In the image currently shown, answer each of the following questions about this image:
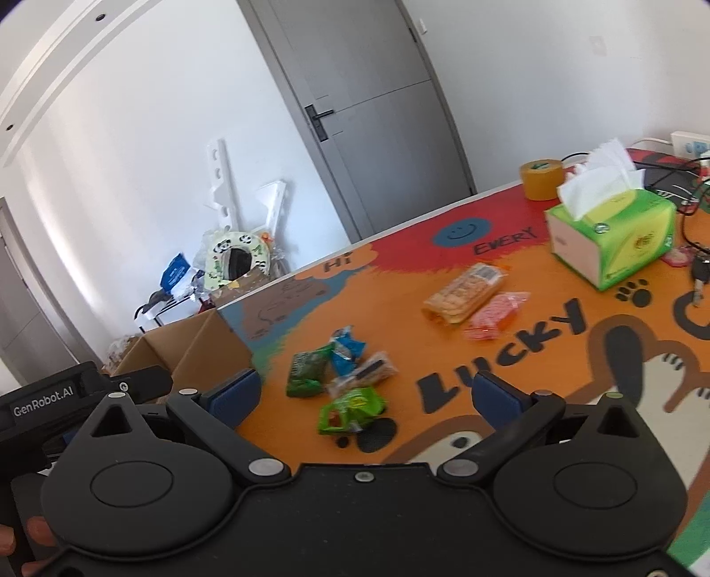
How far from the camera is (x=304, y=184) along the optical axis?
1.876 meters

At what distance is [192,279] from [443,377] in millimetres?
1963

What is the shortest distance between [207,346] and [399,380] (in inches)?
7.67

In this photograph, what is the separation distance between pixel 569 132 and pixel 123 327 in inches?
121.12

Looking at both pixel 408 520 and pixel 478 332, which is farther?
pixel 478 332

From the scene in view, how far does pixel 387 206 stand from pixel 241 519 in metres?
2.040

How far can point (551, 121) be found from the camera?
87.6 centimetres

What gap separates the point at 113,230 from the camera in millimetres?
1837

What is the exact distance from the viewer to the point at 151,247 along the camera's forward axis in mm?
1937

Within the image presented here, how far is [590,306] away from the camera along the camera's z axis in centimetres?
26.1

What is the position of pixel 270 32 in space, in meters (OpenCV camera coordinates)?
(-0.544, -1.499, 1.415)

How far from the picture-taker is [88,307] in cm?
209.4

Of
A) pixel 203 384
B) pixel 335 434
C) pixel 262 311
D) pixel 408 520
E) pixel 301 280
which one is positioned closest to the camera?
pixel 408 520

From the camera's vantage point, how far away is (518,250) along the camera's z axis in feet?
1.271

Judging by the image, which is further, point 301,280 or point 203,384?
point 301,280

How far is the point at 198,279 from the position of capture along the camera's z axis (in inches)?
69.40

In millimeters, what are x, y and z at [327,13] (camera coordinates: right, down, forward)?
(-212, -1611, 1394)

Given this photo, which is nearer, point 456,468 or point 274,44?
point 456,468

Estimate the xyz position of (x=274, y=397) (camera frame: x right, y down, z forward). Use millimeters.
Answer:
(-100, 115, 345)

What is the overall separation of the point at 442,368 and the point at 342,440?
0.108m

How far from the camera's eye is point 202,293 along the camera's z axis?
1.757 metres

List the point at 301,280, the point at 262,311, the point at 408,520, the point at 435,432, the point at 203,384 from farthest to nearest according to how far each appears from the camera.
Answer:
the point at 301,280, the point at 262,311, the point at 203,384, the point at 435,432, the point at 408,520

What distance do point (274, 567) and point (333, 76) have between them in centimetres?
202.0
